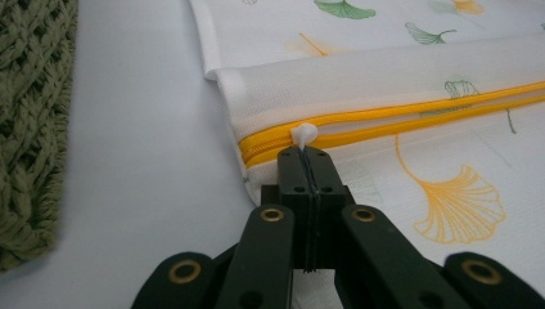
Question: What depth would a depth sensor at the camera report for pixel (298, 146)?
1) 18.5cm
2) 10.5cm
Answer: 2

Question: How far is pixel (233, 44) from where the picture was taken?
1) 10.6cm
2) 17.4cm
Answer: 2

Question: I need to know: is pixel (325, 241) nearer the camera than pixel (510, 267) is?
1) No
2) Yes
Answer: 2

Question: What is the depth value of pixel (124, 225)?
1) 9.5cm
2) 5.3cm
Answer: 1

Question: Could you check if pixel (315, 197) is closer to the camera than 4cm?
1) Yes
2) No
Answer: 2

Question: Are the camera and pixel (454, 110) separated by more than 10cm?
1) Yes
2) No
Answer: 1

